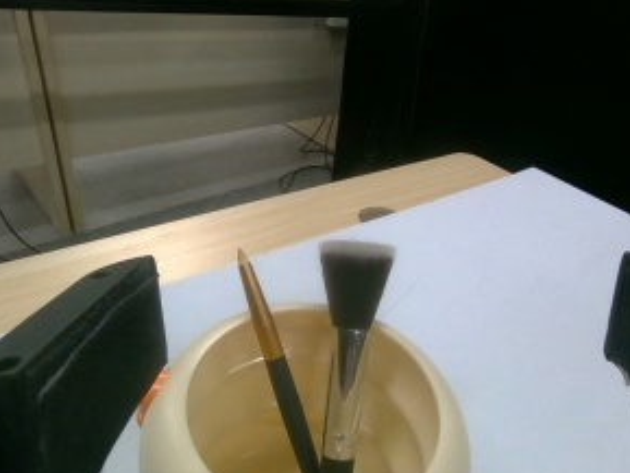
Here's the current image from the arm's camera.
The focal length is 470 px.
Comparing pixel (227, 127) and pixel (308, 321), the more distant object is pixel (227, 127).
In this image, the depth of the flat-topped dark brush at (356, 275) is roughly 16.2 cm.
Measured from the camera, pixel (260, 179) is 192.9 cm away.
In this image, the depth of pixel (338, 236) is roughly 40.4 cm.
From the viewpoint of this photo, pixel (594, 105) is 94.4 cm away.
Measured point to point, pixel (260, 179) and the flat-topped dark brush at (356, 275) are 179.8 cm apart.
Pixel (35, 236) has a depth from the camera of 142.3 cm.
